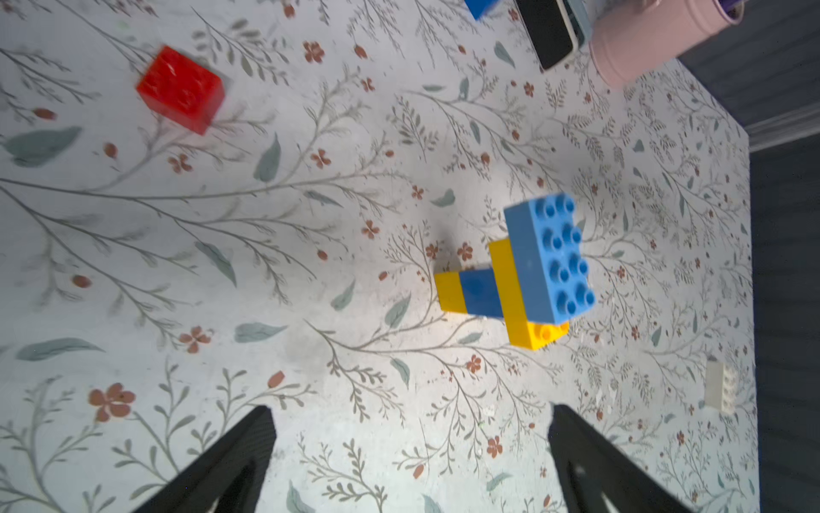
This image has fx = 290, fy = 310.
[INFO] fingertips to the blue block @ column 545, row 236: 10.9 centimetres
